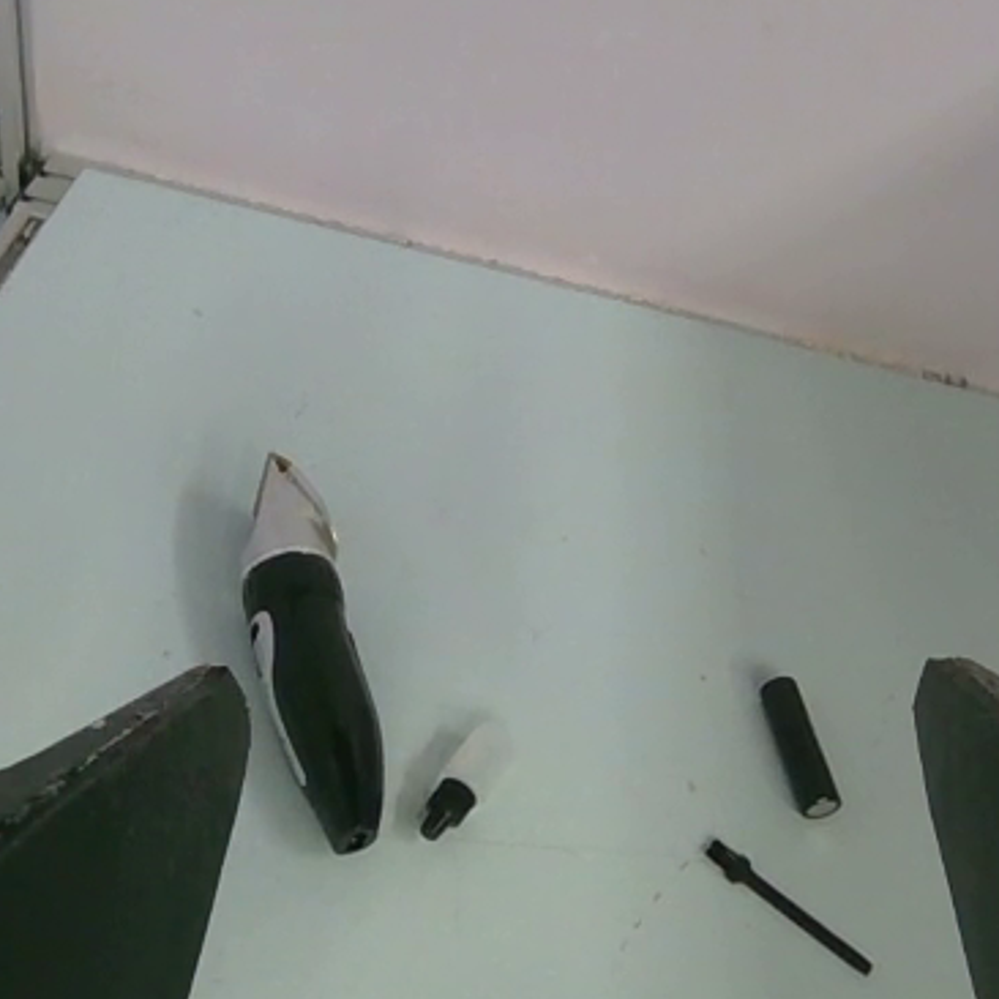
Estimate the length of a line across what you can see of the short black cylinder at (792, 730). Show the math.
Actual size: about 6.8 cm
Opposite edges: (775, 677), (822, 817)
Apparent size = sqrt((822 - 775)^2 + (817 - 677)^2) = 148 px
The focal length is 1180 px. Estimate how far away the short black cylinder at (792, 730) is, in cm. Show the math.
Depth = focal length * actual size / apparent size = 1180 * 6.8 / 148 = 54.2 cm
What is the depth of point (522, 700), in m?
0.518
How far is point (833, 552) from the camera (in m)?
0.642
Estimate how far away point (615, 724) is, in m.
0.522
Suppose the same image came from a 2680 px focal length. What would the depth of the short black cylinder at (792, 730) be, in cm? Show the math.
Depth = focal length * actual size / apparent size = 2680 * 6.8 / 148 = 123.1 cm
